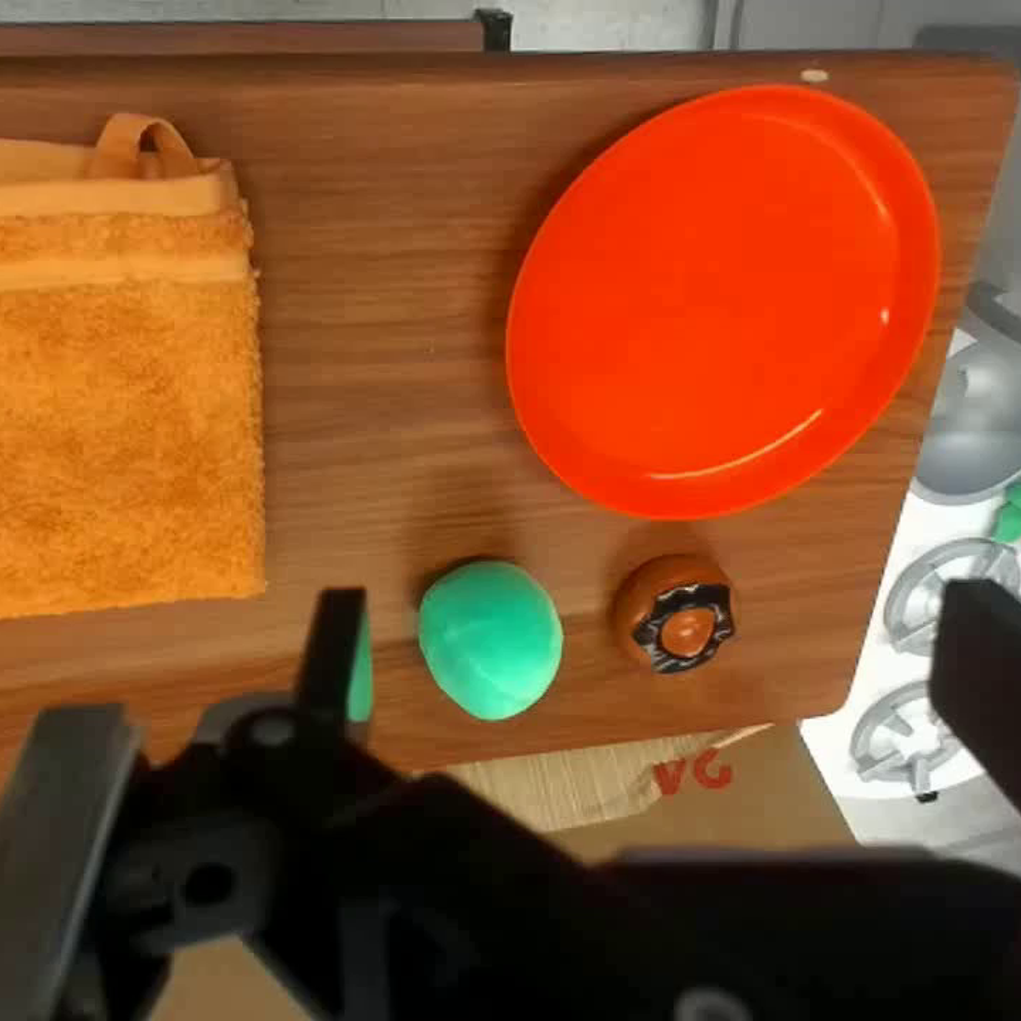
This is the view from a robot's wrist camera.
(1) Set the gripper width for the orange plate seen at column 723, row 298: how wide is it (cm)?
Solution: 18.8 cm
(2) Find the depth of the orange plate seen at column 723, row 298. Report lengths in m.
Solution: 0.439 m
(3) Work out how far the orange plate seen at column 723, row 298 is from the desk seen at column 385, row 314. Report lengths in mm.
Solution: 144 mm
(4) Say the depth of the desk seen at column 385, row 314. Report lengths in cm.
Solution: 41.2 cm
